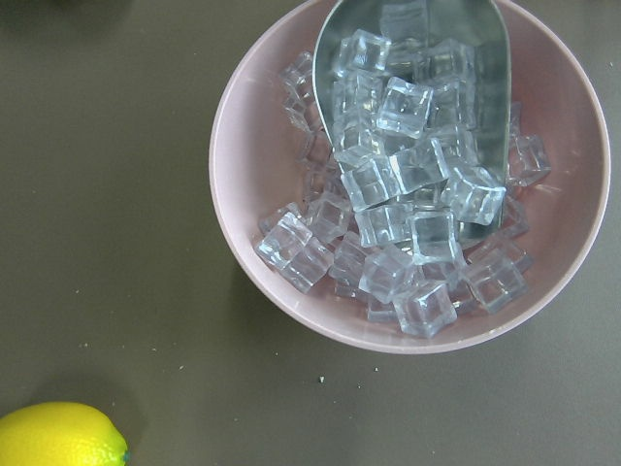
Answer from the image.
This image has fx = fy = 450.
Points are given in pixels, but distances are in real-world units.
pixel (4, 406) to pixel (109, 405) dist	8.0 cm
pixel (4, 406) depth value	32.2 cm
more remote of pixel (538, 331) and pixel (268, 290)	pixel (538, 331)
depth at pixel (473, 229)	23.8 cm
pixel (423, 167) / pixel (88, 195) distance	25.8 cm
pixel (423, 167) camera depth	22.8 cm
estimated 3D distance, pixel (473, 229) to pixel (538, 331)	11.0 cm
